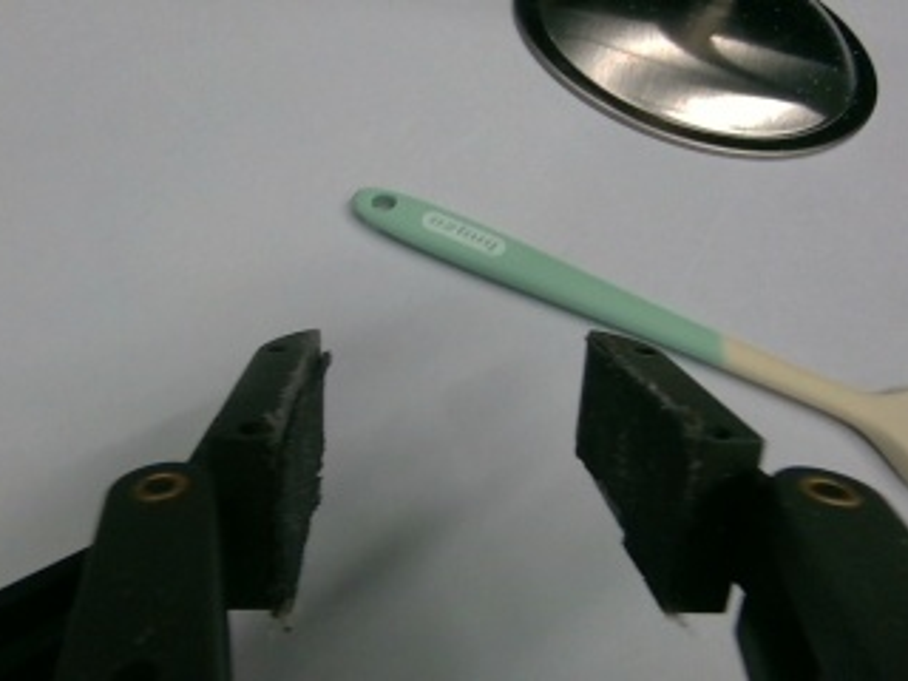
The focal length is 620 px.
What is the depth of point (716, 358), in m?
0.16
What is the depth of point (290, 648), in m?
0.12
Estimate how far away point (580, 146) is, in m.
0.21
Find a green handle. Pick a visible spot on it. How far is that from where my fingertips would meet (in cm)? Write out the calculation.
Where the fingertips would meet: pixel (452, 381), depth ≈ 11.4 cm
Green handle: pixel (438, 234), depth ≈ 17.4 cm
Forward = object depth − fingertip depth = 17.4 − 11.4 = 6.0 cm
Right of the fingertips ≈ 0.1 cm
Down from the fingertips ≈ -3.8 cm
Distance = √(forward² + right² + down²) = √(6.0² + 0.1² + (-3.8)²) = 7.1 cm
